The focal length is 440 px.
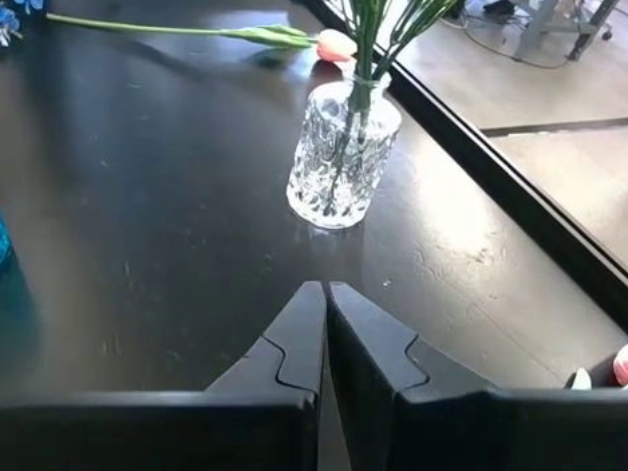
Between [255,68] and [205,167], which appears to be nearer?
[205,167]

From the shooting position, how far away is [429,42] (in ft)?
9.23

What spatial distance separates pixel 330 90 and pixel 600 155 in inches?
96.48

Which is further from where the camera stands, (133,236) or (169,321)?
(133,236)

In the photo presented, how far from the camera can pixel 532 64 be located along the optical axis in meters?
2.88

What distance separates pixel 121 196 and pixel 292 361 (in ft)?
0.88

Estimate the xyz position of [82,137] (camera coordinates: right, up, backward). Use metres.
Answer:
(-0.182, 0.077, -0.328)

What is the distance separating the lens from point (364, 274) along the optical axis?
296 mm

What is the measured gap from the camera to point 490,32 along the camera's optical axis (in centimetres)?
312.2

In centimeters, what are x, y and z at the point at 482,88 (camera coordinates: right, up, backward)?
(95.3, 83.2, -249.3)

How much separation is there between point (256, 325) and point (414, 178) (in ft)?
0.68

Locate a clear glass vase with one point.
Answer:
(343, 162)

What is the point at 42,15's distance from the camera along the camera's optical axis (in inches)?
17.43

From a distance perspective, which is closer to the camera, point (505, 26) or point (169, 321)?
point (169, 321)

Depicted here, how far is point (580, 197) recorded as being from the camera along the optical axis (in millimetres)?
1950

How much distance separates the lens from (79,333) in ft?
0.74

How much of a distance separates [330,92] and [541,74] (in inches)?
120.39

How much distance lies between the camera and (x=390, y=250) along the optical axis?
1.041 ft
